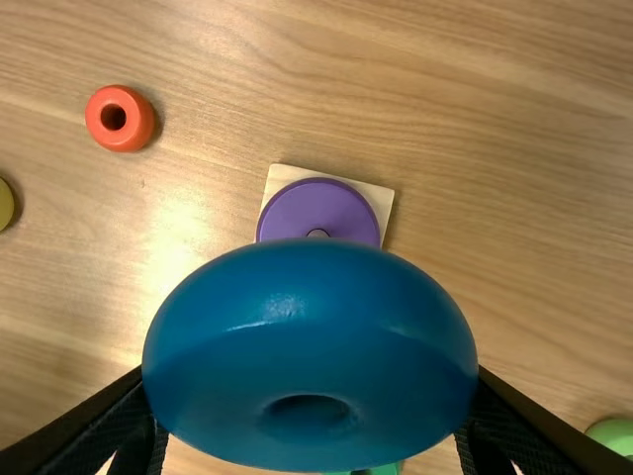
Between the point at 128,242 and the point at 202,331, which is nearer the lens?
The point at 202,331.
Which is closer to where the photo was taken from, the point at 598,110 or the point at 246,436?
The point at 246,436.
Determine whether the point at 133,426 or the point at 449,140 is closer to the camera.
The point at 133,426.
Please tell me the depth of the point at 82,101 as seen from the camera. I need it in centimetres.
~26.6 centimeters.
Next, the distance between the point at 133,426 and the point at 449,140. I need it in centimetres.
~25.6 centimeters.
Distance from the point at 128,242 to the point at 202,331 in centimetres?
~24.2 centimeters.
